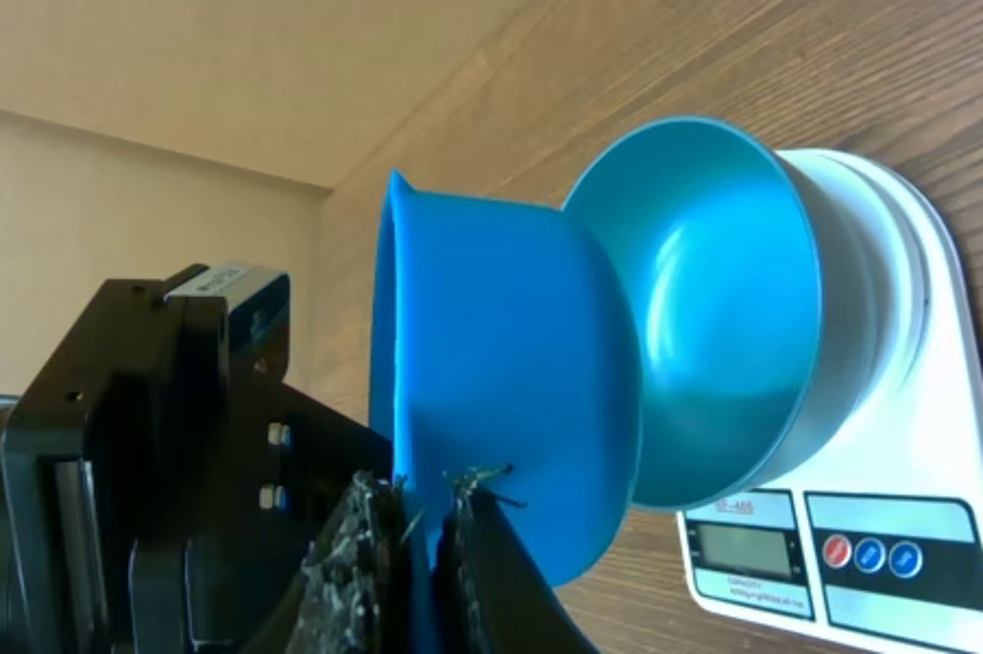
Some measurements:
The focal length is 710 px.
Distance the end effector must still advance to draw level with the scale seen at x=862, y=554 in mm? 142 millimeters.
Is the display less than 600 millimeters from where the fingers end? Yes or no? Yes.
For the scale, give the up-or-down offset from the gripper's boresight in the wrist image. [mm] Down 160 millimeters.
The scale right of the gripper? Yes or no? Yes.
